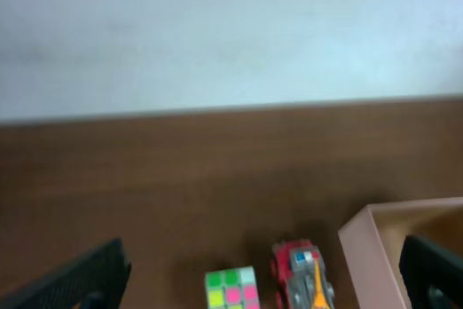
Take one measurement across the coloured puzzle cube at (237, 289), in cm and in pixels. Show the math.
Actual size ~ 5.6 cm
Endpoints: (207, 294), (256, 287)
Apparent size = sqrt((256 - 207)**2 + (294 - 287)**2) = 49 px
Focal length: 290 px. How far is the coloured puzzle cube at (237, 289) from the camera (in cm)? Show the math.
Distance from the camera = focal length * actual size / apparent size = 290 * 5.6 / 49 = 33.1 cm
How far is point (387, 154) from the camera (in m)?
0.57
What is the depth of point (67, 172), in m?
0.43
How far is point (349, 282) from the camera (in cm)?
41.0
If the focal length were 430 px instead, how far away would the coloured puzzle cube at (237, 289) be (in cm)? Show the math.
Distance from the camera = focal length * actual size / apparent size = 430 * 5.6 / 49 = 49.1 cm
